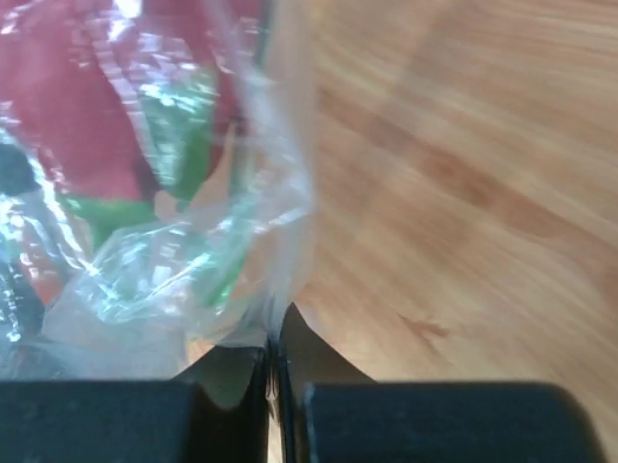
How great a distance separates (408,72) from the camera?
0.243 meters

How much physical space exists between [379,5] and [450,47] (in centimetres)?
6.1

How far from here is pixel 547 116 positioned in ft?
0.639

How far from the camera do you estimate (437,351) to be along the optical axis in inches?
7.84

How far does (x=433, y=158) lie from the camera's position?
22.3 centimetres

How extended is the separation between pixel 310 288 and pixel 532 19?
6.42 inches

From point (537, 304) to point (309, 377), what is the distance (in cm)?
13.2

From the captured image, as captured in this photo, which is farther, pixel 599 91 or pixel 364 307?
pixel 364 307

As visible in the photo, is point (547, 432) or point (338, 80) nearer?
point (547, 432)

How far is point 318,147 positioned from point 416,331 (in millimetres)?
121

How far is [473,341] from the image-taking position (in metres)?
0.191

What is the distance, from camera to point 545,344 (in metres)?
0.175

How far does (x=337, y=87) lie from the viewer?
27.2 cm

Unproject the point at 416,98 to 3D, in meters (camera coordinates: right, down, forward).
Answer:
(0.054, -0.067, 0.236)

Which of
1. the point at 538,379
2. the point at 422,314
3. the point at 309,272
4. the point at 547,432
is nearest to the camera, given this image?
the point at 547,432

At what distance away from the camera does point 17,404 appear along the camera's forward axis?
3.1 centimetres

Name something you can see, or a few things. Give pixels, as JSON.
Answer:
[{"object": "bag", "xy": [176, 282]}]

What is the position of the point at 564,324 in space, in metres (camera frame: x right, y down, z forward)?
(0.094, 0.034, 0.173)
